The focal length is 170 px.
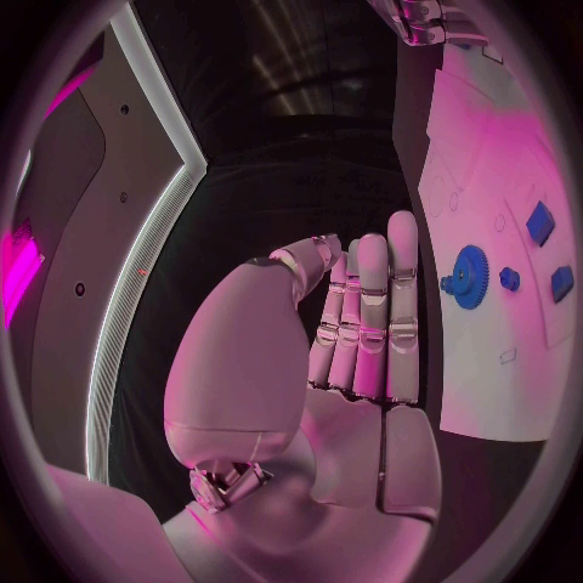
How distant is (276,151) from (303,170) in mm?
326

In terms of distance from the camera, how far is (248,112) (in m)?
0.946

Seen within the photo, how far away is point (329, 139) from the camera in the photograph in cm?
97.1

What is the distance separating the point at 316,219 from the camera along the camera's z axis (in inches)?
31.25

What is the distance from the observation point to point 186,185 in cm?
116.9

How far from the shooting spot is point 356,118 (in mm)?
849

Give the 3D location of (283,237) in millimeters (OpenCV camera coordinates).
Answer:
(-51, -220, 804)

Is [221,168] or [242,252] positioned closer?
[242,252]

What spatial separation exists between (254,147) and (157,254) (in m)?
1.069

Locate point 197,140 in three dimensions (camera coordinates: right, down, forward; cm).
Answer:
(-89.3, -112.6, 111.5)

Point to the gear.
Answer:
(468, 278)

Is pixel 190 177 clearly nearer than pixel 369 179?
No

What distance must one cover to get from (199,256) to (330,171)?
0.906m

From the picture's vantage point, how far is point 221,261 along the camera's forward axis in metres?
0.858

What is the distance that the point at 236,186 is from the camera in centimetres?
104.2

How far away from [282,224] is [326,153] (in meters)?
0.533

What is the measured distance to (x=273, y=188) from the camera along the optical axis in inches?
36.77

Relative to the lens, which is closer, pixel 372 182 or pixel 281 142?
pixel 372 182
